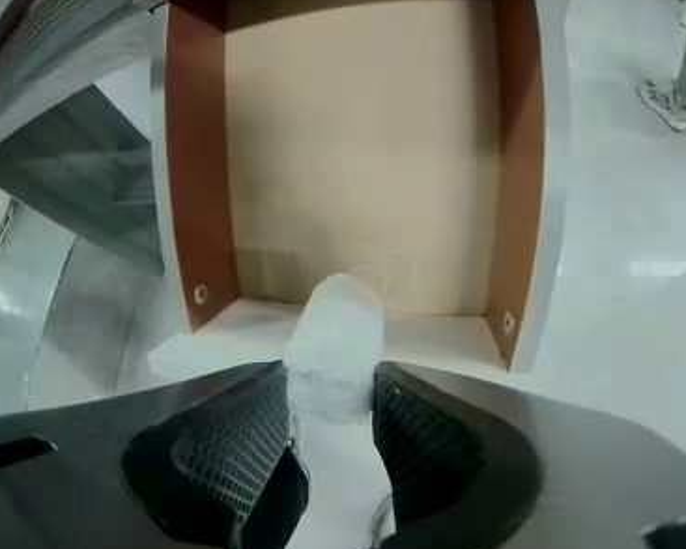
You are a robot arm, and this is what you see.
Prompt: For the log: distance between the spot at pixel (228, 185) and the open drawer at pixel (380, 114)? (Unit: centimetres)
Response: 10.6cm.

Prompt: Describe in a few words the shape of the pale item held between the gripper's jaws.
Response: Roughly cylindrical with a rounded top

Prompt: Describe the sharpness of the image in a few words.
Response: Soft and slightly blurry

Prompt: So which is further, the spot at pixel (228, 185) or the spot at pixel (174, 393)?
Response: The spot at pixel (228, 185).

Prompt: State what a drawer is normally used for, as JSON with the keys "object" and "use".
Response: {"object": "drawer", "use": "storing things"}

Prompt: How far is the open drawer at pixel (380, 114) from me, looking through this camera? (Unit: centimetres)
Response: 13.6cm.

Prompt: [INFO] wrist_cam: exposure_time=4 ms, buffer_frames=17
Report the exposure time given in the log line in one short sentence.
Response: The exposure time is 4 ms.

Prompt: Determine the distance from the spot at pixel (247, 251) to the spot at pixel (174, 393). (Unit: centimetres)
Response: 12.2cm.

